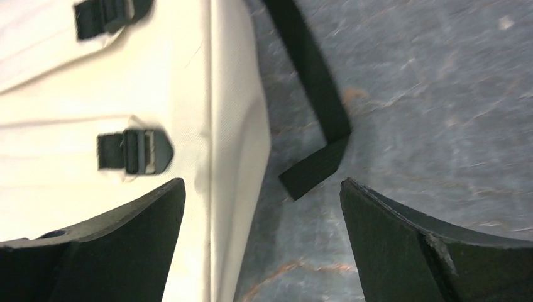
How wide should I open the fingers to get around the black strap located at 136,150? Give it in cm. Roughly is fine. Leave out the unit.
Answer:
3
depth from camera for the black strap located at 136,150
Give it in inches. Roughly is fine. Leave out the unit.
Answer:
7
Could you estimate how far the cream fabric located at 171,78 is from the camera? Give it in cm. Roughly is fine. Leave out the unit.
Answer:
17
